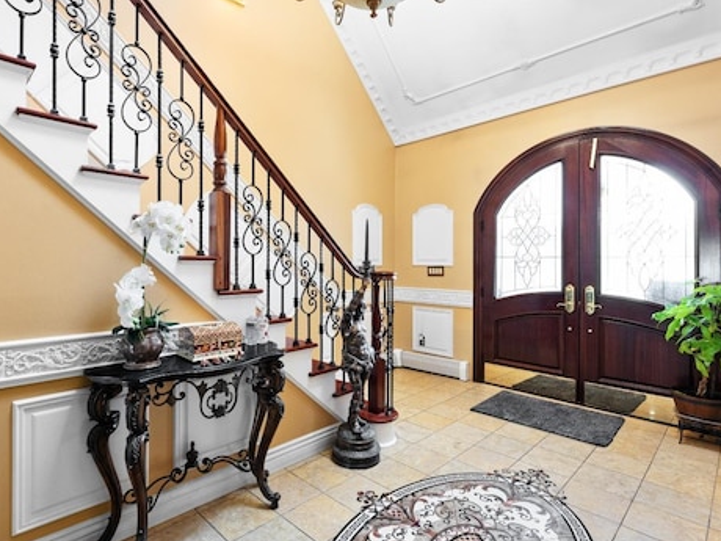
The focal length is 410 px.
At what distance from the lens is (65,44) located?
105 inches

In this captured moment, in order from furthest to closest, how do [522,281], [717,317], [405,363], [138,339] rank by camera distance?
[405,363]
[522,281]
[717,317]
[138,339]

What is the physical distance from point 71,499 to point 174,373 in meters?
0.76

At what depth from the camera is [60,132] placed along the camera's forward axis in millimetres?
1614

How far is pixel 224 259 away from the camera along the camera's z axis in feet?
7.39

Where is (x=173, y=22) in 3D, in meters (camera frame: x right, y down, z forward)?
(-1.57, -2.06, 3.23)

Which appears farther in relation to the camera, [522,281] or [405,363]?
[405,363]

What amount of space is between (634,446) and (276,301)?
3.05m

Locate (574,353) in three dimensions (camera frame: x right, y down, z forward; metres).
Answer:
(2.00, 0.78, 4.19)

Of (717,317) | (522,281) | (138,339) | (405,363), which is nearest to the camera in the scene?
(138,339)

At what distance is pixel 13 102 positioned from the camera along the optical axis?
58.9 inches

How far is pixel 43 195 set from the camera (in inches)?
63.2

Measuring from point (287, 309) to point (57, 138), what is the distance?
8.91 feet

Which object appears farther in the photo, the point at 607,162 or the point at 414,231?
the point at 414,231

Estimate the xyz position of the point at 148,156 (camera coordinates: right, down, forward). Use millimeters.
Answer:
(-1696, -911, 3089)

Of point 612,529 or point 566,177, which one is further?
point 566,177

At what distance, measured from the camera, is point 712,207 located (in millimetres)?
3560

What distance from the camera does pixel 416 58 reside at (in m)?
4.60

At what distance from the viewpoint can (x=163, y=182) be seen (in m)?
3.12

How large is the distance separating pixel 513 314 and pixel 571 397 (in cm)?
93

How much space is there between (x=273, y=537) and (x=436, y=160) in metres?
4.30

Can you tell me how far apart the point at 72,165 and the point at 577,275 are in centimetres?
417

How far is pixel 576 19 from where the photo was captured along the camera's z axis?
12.3 ft
